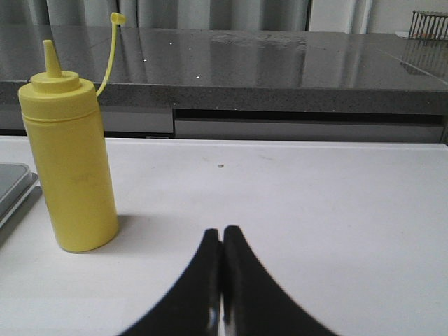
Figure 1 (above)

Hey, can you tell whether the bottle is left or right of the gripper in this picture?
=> Left.
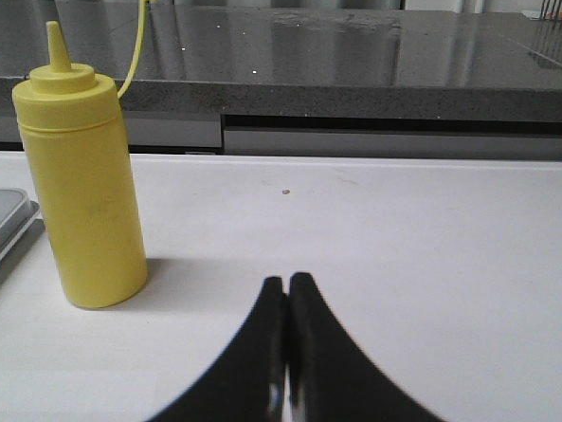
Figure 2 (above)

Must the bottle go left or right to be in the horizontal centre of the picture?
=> Right.
